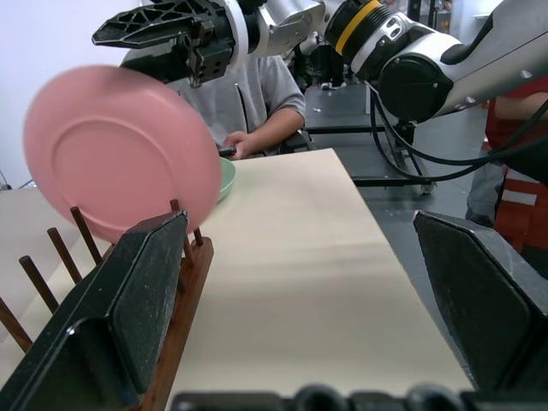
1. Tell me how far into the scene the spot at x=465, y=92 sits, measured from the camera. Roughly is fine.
279 millimeters
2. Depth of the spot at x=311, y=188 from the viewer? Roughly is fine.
527 millimeters
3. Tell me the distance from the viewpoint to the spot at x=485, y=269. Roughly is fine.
70 millimeters
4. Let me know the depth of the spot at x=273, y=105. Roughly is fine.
1037 millimeters
